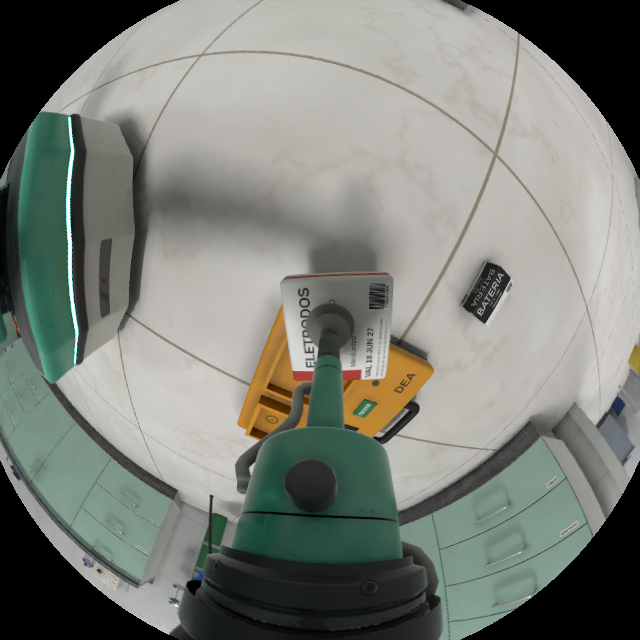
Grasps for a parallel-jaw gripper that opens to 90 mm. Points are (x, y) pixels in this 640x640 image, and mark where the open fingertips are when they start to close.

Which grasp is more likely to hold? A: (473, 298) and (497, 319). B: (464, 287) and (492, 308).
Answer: B

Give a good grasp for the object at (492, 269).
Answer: [[458, 298], [480, 325]]

